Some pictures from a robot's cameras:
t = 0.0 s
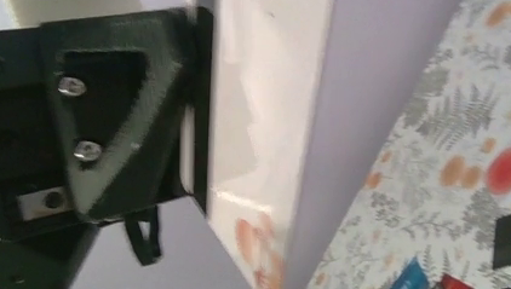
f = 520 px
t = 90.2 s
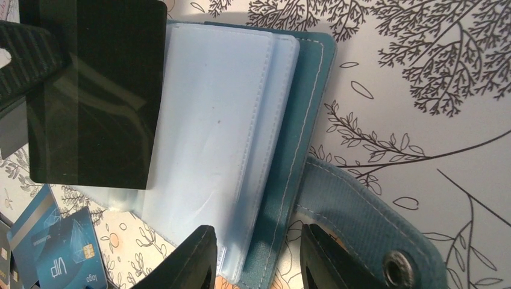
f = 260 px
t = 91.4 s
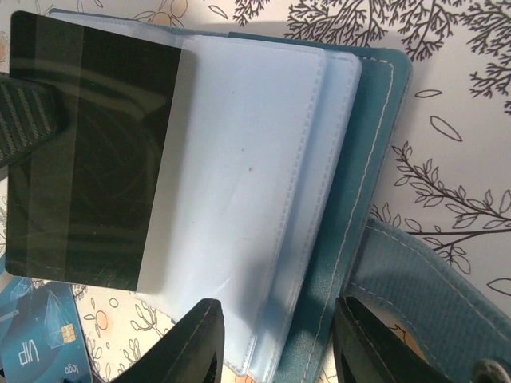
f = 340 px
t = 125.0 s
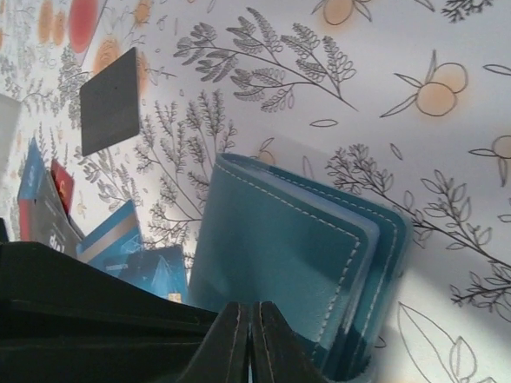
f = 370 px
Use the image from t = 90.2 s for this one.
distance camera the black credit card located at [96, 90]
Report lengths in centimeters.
10.9
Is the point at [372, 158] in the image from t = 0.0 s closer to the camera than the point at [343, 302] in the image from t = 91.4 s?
no
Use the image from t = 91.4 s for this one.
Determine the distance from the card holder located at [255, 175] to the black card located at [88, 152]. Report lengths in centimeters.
5.8
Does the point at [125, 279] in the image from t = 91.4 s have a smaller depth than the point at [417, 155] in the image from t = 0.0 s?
yes
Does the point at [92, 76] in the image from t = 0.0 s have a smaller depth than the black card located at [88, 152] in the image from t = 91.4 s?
no
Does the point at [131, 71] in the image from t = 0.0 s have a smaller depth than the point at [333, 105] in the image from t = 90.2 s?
no
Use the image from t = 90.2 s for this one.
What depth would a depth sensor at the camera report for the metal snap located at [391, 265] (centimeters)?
8.0
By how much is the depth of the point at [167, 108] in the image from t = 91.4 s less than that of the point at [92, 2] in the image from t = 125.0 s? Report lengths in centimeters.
14.9
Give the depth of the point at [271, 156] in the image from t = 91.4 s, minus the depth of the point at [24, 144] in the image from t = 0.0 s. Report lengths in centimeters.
-9.5
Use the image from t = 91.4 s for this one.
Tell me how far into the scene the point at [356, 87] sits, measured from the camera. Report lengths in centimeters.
8.2
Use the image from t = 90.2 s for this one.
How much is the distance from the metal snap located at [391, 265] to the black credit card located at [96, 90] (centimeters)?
13.0
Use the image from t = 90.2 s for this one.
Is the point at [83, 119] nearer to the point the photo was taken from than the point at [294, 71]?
no
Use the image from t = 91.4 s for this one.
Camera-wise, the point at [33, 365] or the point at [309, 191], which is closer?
point at [309, 191]
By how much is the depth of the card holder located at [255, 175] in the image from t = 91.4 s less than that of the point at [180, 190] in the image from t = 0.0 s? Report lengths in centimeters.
8.9
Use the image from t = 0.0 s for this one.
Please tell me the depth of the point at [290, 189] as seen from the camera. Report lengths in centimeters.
9.9
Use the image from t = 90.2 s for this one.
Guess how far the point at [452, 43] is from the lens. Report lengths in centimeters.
7.4
